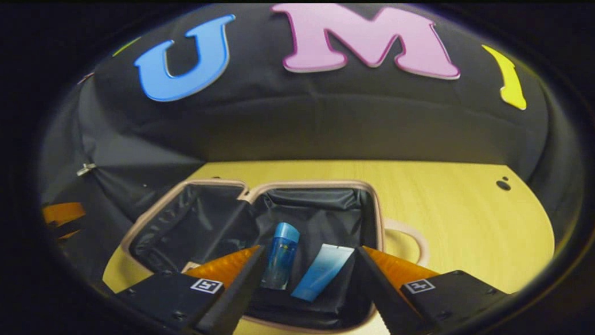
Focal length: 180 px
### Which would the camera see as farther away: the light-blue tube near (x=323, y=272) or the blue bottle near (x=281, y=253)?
The blue bottle

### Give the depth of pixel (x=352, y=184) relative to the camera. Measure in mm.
286 millimetres

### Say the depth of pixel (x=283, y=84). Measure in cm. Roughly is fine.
34 centimetres

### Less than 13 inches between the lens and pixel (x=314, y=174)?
No

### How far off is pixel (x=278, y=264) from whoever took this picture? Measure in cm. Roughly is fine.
21 centimetres

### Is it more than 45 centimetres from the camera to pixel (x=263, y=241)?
No

